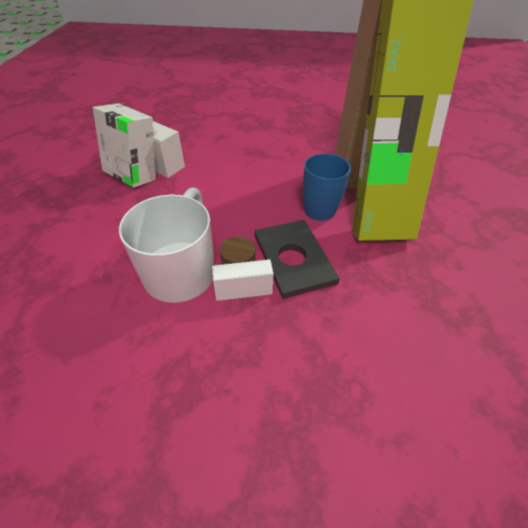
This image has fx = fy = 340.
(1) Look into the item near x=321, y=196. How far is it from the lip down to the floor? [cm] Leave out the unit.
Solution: 5
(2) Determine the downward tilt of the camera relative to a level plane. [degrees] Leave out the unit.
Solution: 49
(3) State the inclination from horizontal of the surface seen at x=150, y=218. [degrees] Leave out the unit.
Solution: 89
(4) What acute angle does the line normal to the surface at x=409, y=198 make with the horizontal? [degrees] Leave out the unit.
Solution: 20
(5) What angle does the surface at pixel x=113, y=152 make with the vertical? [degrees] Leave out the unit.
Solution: 13
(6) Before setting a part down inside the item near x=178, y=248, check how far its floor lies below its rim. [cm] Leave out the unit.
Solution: 6
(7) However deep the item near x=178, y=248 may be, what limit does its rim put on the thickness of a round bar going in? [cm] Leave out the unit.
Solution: 7
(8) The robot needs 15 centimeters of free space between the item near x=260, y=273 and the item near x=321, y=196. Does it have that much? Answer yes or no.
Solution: no
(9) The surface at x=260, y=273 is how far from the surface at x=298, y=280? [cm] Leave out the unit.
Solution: 4
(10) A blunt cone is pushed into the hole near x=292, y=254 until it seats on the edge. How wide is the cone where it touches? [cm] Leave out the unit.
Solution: 3
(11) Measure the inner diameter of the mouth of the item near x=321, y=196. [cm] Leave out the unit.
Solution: 4
